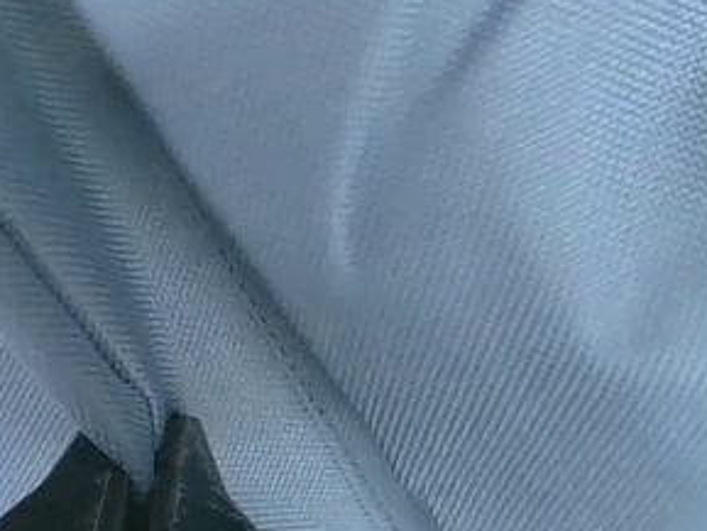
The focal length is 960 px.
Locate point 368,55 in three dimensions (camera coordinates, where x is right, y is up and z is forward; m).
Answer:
(0.002, 0.031, 0.145)

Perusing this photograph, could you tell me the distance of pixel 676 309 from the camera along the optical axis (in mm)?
158

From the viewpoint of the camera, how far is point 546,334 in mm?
156

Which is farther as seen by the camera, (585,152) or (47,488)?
(585,152)

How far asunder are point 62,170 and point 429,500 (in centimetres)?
8.2

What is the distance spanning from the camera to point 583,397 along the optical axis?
0.159 metres

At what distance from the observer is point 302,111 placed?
0.147m

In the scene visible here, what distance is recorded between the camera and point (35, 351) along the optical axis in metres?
0.134

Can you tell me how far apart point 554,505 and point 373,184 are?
62mm

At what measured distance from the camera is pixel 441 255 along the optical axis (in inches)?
6.06

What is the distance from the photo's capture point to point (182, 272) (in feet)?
0.474

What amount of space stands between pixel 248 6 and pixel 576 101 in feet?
0.166

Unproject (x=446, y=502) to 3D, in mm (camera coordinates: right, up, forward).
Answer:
(15, -40, 164)

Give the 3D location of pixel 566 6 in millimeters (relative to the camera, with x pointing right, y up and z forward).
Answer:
(30, 37, 143)

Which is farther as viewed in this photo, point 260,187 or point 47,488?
point 260,187

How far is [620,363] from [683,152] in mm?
34

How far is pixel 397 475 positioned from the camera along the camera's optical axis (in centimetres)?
16.2

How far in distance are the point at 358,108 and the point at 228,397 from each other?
0.159 ft

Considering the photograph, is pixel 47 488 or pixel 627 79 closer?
pixel 47 488

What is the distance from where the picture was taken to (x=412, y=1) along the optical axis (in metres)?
0.142
